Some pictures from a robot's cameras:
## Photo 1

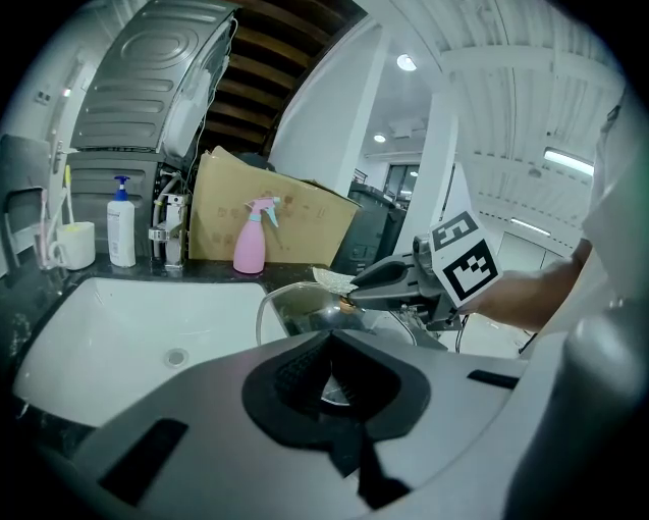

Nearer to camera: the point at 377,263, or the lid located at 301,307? the point at 377,263
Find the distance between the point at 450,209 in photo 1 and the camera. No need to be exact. 4035 mm
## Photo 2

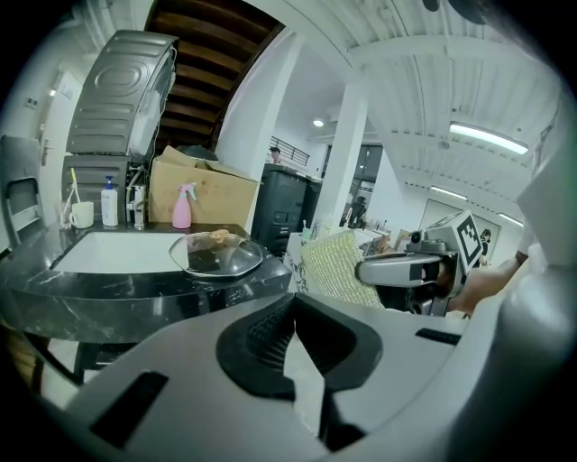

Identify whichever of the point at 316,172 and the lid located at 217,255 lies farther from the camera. the point at 316,172
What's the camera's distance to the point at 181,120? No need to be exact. 1413 mm
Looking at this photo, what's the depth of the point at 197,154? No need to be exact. 1140 mm
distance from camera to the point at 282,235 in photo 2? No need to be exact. 1457 mm
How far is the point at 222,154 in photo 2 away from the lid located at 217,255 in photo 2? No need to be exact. 1861 mm
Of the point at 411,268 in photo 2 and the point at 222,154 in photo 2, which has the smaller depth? the point at 411,268 in photo 2
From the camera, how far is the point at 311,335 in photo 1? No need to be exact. 96 mm
